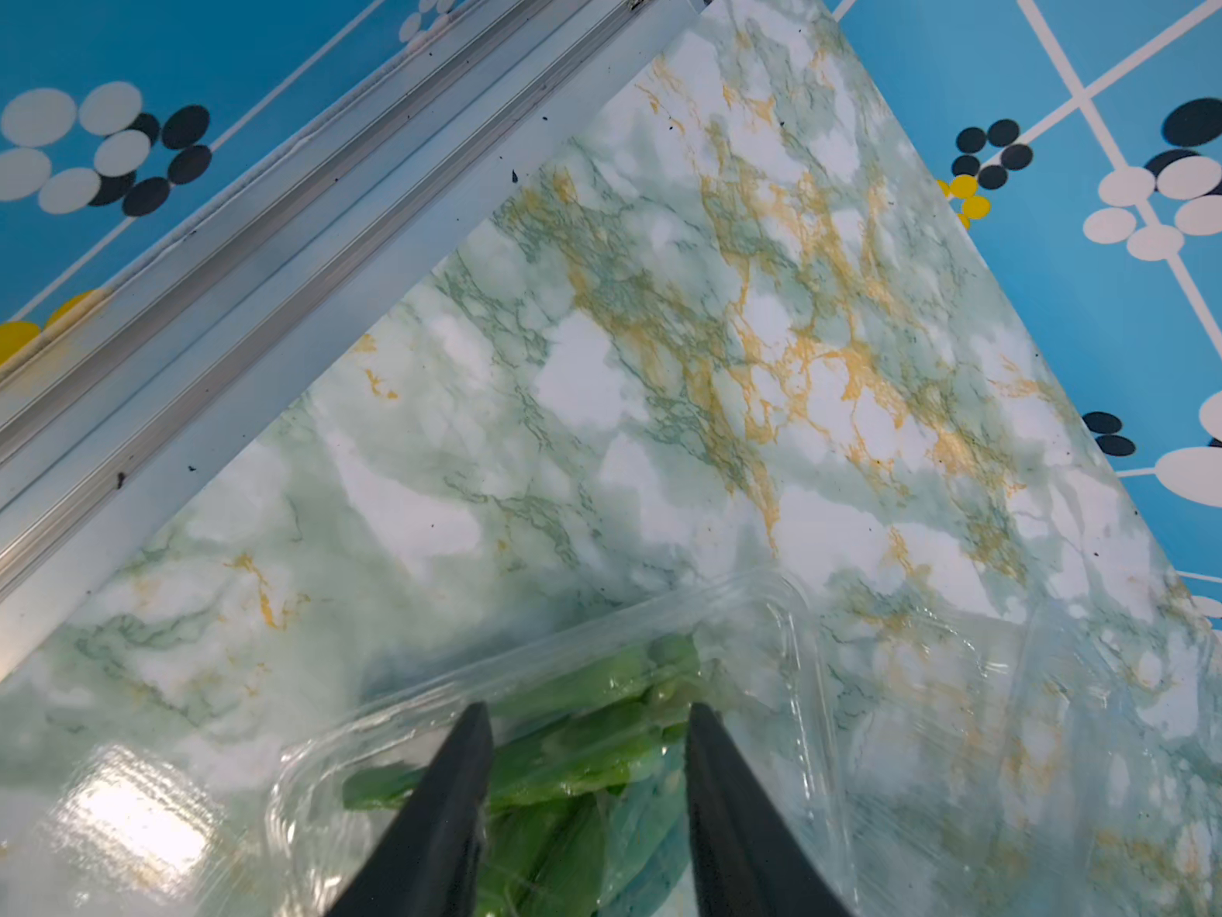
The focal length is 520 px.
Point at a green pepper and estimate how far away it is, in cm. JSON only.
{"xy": [560, 903], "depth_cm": 18.0}
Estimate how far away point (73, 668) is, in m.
0.164
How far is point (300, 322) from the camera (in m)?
0.201
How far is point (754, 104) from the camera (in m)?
0.269
